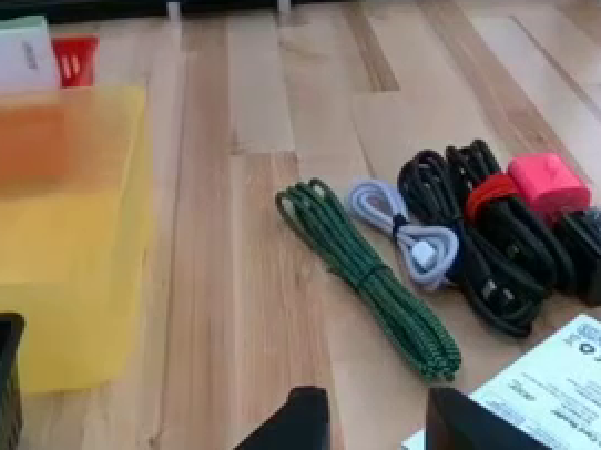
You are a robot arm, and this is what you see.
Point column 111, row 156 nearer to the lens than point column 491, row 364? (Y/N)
N.
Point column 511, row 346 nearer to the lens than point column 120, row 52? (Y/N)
Y.
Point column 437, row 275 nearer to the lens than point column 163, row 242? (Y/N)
Y.
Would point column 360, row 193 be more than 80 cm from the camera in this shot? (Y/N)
N.
